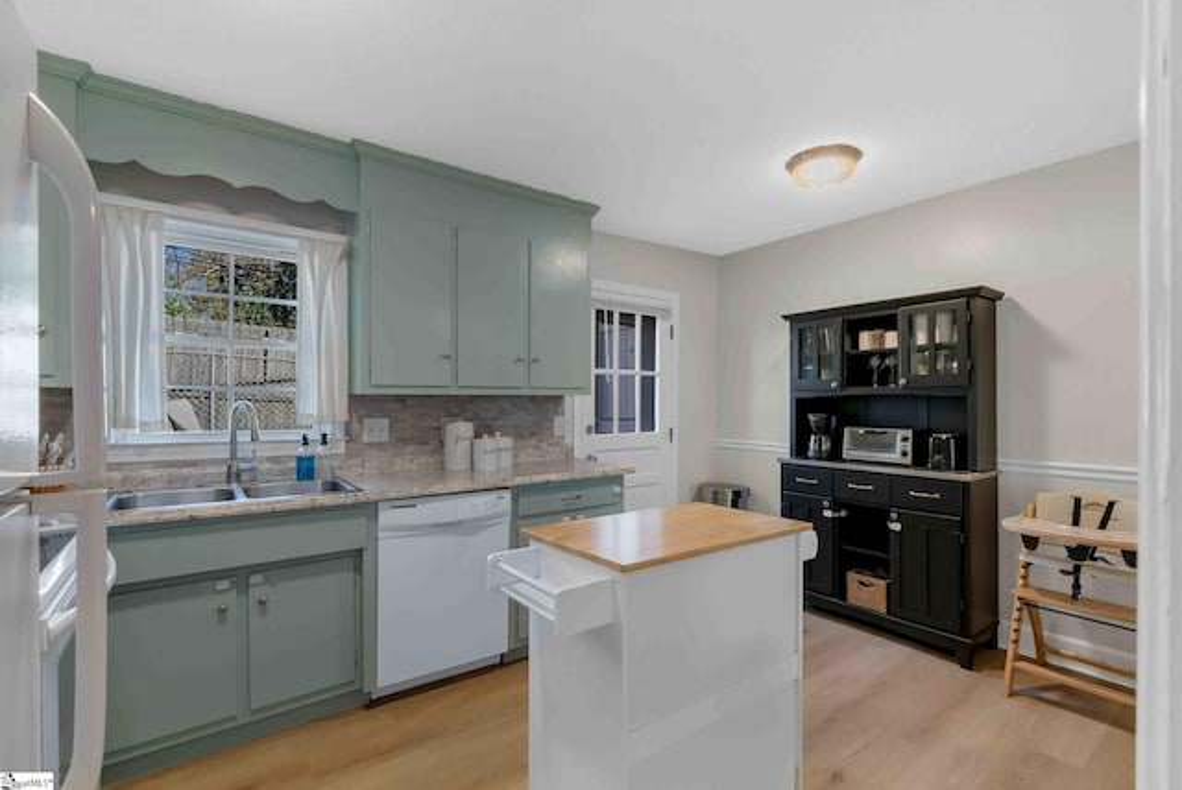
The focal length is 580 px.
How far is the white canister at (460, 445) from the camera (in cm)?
314.5
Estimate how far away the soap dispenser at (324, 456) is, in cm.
287.9
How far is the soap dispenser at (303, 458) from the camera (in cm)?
275.4
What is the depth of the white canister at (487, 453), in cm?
314.6
